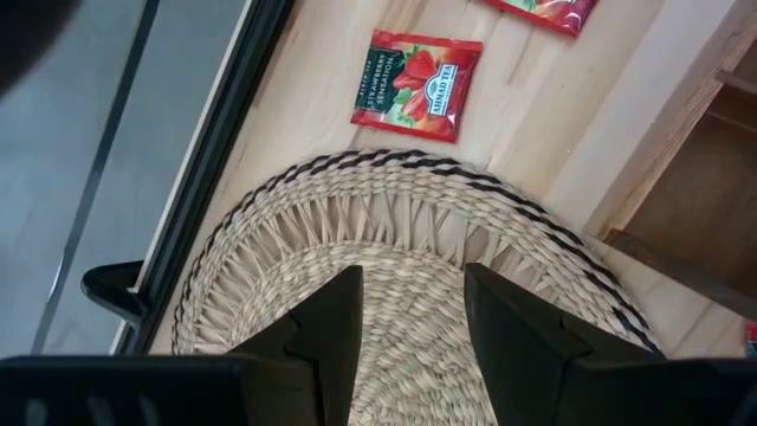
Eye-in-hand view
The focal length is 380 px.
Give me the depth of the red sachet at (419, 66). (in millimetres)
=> 248 mm
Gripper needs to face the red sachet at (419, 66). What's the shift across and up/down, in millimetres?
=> Right 14 mm / up 62 mm
